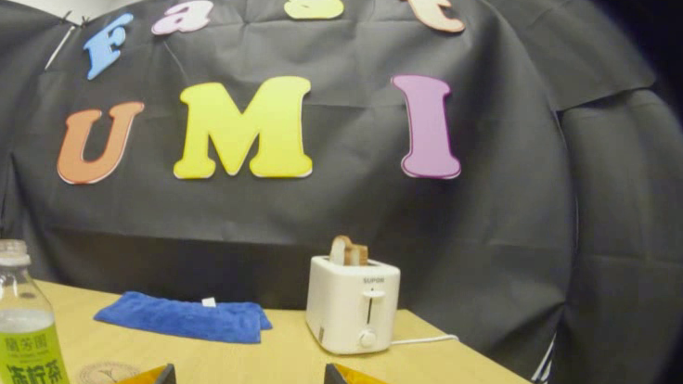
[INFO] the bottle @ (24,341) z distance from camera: 8.0 centimeters
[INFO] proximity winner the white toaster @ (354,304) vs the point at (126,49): the white toaster @ (354,304)
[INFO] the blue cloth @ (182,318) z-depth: 47.3 centimeters
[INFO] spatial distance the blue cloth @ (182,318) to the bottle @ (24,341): 44.8 centimeters
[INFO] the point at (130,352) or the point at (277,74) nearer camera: the point at (130,352)
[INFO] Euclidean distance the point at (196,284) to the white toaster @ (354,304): 44.9 centimeters
